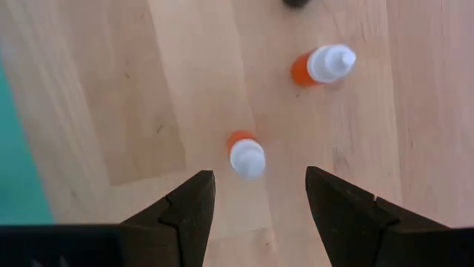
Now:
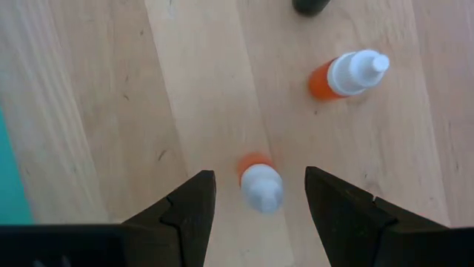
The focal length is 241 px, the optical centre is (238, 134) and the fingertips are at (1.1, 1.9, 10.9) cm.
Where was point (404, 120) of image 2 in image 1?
[371, 105]
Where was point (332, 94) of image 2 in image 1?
[311, 81]
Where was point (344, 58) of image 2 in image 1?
[321, 51]
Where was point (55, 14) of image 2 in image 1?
out of view
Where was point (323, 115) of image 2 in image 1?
[303, 98]
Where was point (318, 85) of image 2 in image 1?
[299, 73]
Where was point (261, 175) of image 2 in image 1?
[248, 148]
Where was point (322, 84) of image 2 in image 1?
[303, 71]
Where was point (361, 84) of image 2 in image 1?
[334, 74]
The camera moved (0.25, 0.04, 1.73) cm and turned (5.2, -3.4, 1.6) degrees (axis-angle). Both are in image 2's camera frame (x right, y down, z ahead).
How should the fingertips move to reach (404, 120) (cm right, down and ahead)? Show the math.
In image 1: (371, 105)
Lens distortion: small
With the camera's turn undone = (371, 105) rotated by (-5.2, 3.4, -1.6) degrees = (389, 122)
Shift in x = 389 - 404 = -15 px
Pixels from centre = 389 - 238 = 151 px
Depth = (focal length * move right - pixels from centre * move ahead) / shift = (241 * 0.25 - 151 * 1.73) / (-15) = (60.25 - 261.23) / (-15) = -200.98 / (-15) = 13.4 cm
Right of the camera = (x - centre x) * depth / focal length = (404 - 238) * 13.4 / 241 = 9.2 cm
Down from the camera = (y - centre y) * depth / focal length = (120 - 134) * 13.4 / 241 = -0.8 cm
From the fingertips = (right, down, depth) - fingertips = (9.2, -0.8, 13.4) - (1.1, 1.9, 10.9) = (8.1, -2.7, 2.5) cm
Would closing now pinch that exact spot? no
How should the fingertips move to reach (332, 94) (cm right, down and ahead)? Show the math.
In image 1: (311, 81)
Lens distortion: small
With the camera's turn undone = (311, 81) rotated by (-5.2, 3.4, -1.6) degrees = (324, 101)
Shift in x = 324 - 332 = -8 px, too small to triangulate
Depth ≈ 10.8 cm
Right of the camera = (x - centre x) * depth / focal length = (332 - 238) * 10.8 / 241 = 4.2 cm
Down from the camera = (y - centre y) * depth / focal length = (94 - 134) * 10.8 / 241 = -1.8 cm
From the fingertips = (right, down, depth) - fingertips = (4.2, -1.8, 10.8) - (1.1, 1.9, 10.9) = (3.1, -3.7, -0.1) cm
Would closing now pinch that exact spot? no
